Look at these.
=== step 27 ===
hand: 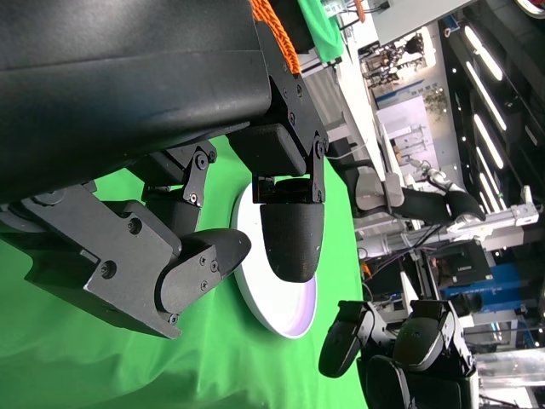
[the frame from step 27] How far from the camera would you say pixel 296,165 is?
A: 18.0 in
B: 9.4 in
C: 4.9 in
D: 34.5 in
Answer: C
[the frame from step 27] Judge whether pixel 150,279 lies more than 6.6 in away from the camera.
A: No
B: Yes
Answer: A
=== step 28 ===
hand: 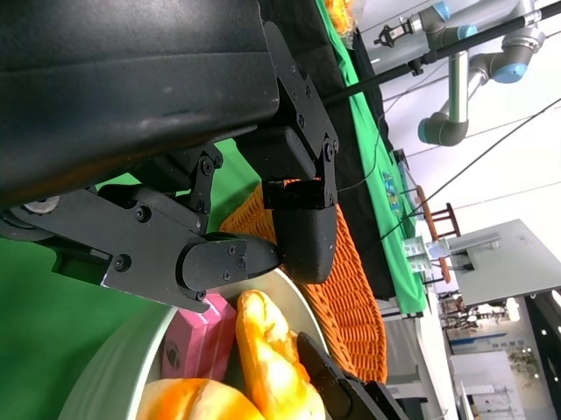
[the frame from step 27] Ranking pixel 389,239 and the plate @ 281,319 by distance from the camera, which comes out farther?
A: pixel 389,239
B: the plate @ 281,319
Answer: A
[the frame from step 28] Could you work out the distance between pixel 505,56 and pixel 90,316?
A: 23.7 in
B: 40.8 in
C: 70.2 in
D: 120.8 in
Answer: C
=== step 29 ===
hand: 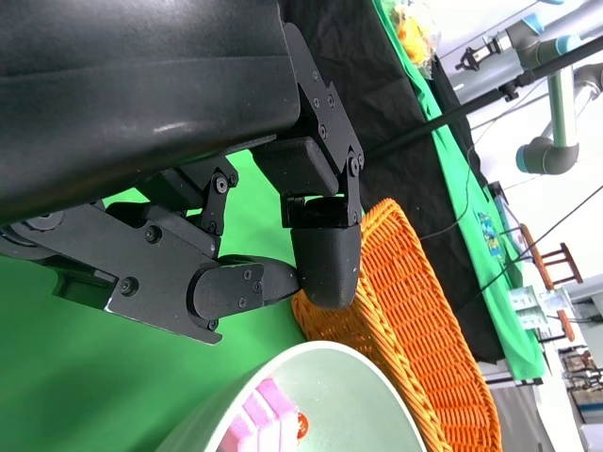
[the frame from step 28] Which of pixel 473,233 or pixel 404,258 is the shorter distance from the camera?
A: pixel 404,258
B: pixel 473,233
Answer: A
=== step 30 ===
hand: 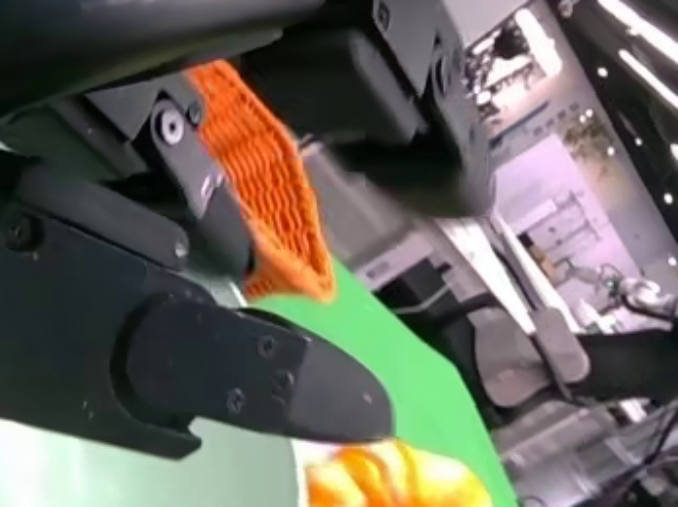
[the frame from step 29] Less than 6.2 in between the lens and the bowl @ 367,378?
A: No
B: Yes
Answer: A
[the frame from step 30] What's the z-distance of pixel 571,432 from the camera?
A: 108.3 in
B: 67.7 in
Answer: A
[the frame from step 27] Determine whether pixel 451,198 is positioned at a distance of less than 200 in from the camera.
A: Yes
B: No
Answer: A
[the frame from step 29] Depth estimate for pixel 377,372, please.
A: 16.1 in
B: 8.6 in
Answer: B
